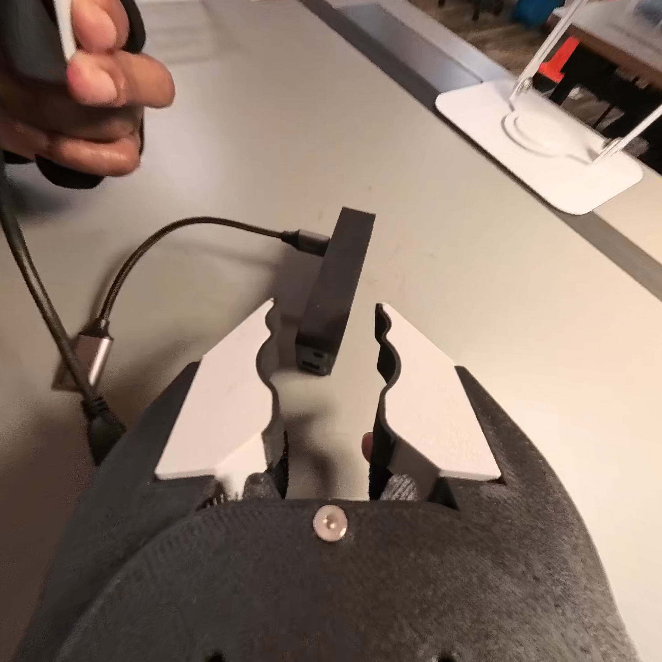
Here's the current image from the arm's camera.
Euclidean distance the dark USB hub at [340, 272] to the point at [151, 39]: 0.426 m
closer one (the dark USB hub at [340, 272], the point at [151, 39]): The dark USB hub at [340, 272]
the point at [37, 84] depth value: 0.130 m
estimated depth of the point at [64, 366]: 0.171 m
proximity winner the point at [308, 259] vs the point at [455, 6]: The point at [308, 259]
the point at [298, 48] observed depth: 0.370 m
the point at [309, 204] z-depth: 0.254 m
